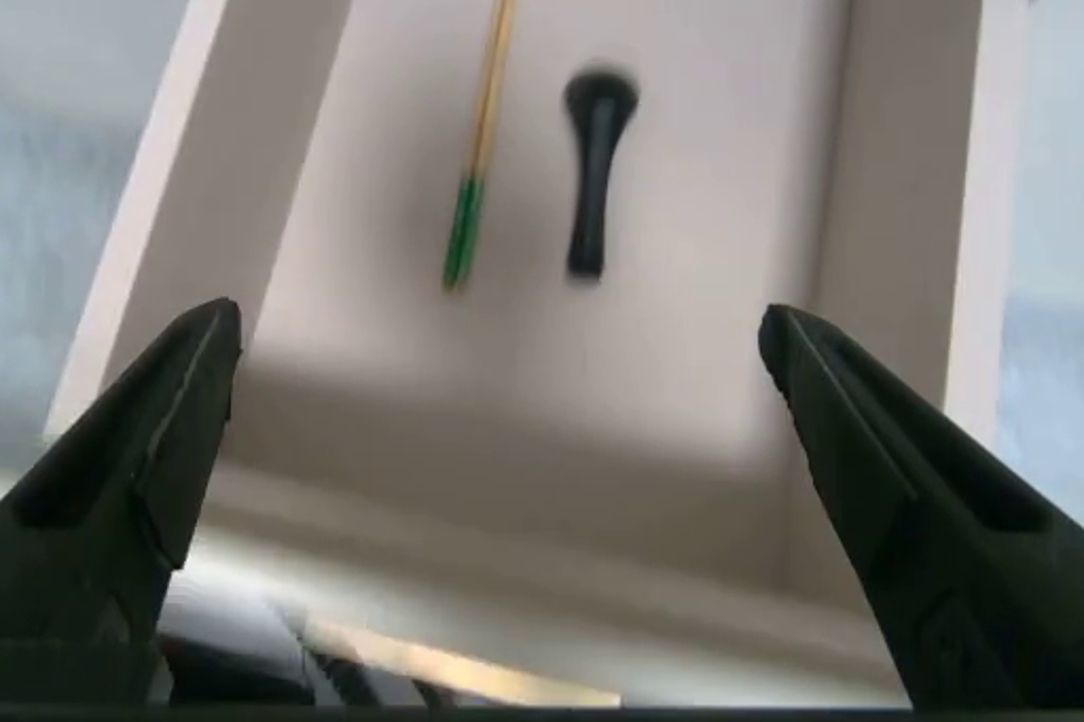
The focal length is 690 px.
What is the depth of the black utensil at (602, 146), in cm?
45.4
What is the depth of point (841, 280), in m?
0.377
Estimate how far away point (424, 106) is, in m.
0.463
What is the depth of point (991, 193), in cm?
28.3
